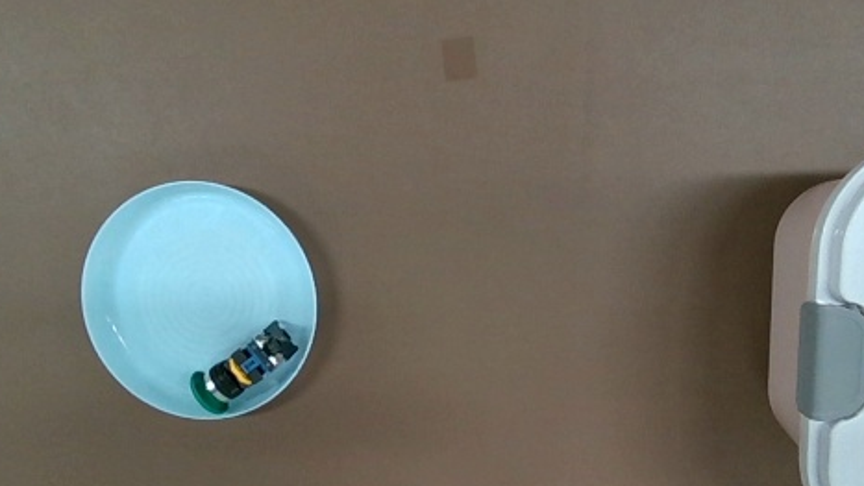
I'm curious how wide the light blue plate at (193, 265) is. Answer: 18.1 cm
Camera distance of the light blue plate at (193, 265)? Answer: 55.2 cm
